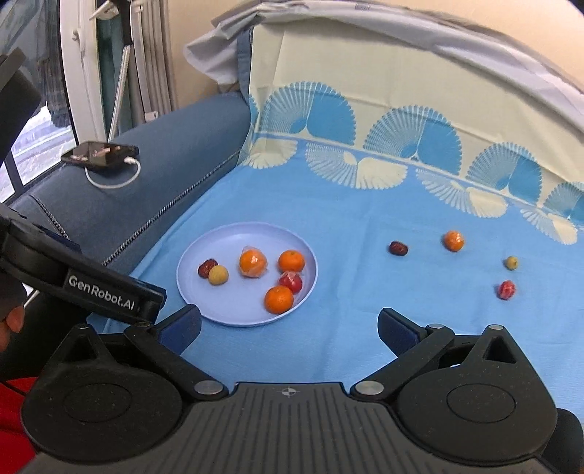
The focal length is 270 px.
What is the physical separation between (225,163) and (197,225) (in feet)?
0.749

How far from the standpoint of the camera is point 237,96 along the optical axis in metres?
0.715

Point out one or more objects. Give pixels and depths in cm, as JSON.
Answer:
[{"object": "lilac plate", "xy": [204, 251], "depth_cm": 42.0}, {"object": "backrest", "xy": [401, 102], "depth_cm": 59.9}, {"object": "red fruit", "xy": [506, 289], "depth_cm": 34.1}, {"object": "yellow-green fruit", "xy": [512, 263], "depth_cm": 39.4}, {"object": "phone", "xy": [100, 154], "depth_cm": 35.2}, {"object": "date", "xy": [397, 248], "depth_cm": 43.2}]

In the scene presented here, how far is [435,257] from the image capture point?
0.431 meters

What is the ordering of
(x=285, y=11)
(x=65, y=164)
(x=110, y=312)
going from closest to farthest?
(x=110, y=312) → (x=65, y=164) → (x=285, y=11)

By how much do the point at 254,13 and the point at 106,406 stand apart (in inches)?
34.49

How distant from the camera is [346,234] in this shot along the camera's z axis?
480 millimetres

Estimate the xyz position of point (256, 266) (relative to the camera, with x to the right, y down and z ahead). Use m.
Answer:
(-0.047, 0.029, 0.374)

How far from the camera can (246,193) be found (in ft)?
1.888

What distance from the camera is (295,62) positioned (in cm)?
62.4

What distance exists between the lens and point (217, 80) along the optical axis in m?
0.728

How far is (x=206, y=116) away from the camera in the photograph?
22.79 inches

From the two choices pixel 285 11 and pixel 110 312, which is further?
pixel 285 11

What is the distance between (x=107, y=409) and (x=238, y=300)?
12.61 inches

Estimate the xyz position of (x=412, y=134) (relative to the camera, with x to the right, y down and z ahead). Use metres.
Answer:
(0.322, -0.292, 0.630)

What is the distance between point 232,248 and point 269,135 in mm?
429

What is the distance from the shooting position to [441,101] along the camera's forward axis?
561 mm
